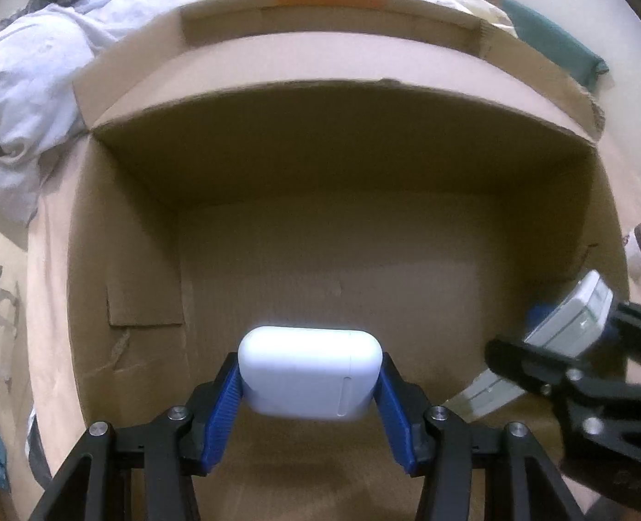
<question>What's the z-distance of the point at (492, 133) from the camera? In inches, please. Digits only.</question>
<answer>4.5</answer>
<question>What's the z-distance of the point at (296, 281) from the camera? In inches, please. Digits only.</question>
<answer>6.9</answer>
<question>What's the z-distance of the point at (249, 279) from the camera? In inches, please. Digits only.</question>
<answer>6.9</answer>
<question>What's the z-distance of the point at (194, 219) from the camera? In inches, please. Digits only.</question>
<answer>7.0</answer>
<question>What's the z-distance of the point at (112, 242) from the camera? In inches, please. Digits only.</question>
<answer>3.8</answer>
